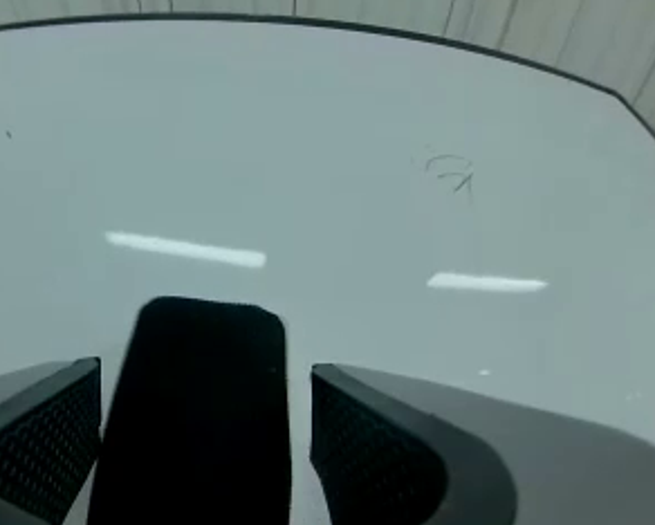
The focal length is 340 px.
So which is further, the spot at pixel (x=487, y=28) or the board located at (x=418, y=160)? spot at pixel (x=487, y=28)
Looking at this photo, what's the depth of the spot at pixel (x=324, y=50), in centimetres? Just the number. 32.5
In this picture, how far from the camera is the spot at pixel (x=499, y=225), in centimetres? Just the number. 23.0
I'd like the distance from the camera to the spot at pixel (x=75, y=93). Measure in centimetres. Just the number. 20.9
